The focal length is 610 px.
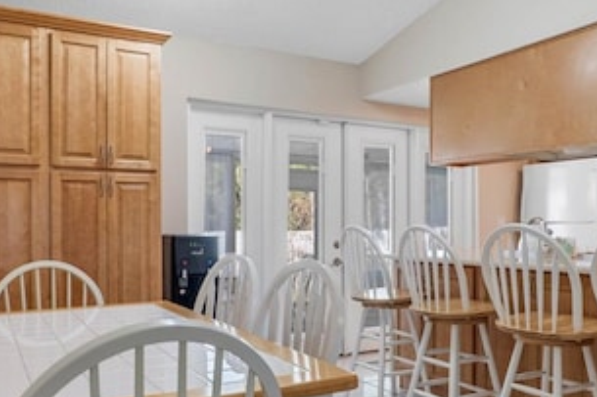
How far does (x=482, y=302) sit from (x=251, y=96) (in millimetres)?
2141

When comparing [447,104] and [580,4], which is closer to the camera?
[580,4]

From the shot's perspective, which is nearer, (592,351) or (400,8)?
(592,351)

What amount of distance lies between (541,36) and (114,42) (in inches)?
92.0

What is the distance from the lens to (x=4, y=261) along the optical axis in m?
2.97

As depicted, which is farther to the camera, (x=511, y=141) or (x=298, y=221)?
(x=298, y=221)

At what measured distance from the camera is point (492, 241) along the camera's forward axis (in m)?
2.59

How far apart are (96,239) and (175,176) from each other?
0.88 m

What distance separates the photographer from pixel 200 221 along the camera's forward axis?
13.8 ft

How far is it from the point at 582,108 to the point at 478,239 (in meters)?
2.15

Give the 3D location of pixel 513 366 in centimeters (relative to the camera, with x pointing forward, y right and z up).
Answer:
(255, 92, -72)

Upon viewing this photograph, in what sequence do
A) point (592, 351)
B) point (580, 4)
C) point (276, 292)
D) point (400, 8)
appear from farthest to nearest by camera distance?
1. point (400, 8)
2. point (580, 4)
3. point (592, 351)
4. point (276, 292)

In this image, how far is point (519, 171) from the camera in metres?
5.51

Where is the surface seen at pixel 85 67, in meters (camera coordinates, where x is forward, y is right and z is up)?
(3.19, -1.10, 0.67)

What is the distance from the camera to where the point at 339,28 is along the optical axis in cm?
424

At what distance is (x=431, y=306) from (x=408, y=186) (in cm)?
222

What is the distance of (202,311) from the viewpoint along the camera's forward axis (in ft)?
8.37

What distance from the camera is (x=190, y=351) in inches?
62.4

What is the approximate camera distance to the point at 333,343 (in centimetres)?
171

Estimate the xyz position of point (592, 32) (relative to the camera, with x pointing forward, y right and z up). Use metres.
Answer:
(3.21, 1.54, 0.87)

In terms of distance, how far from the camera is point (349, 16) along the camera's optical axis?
412 cm

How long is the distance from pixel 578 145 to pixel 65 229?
9.09 ft

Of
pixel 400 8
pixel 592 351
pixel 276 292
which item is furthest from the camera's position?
pixel 400 8
